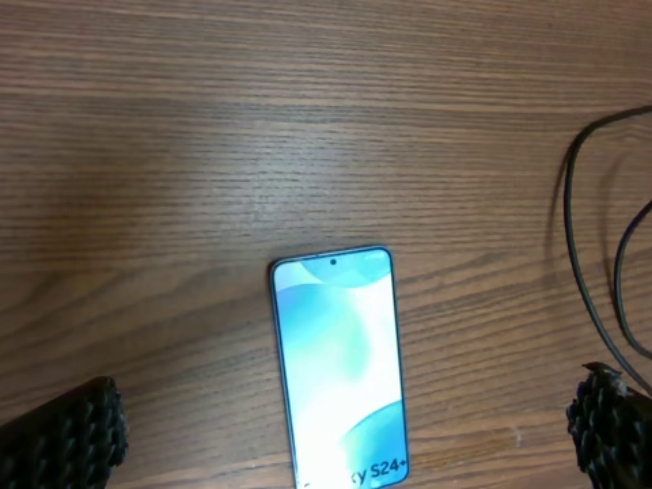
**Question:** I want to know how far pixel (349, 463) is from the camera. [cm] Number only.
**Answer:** 27.6

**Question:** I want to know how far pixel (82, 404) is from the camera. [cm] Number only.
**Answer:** 8.3

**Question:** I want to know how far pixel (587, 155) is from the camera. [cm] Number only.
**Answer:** 31.4

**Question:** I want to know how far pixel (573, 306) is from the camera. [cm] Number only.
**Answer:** 32.3

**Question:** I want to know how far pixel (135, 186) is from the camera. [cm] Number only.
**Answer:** 23.7

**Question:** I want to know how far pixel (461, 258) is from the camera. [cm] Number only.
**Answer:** 29.4

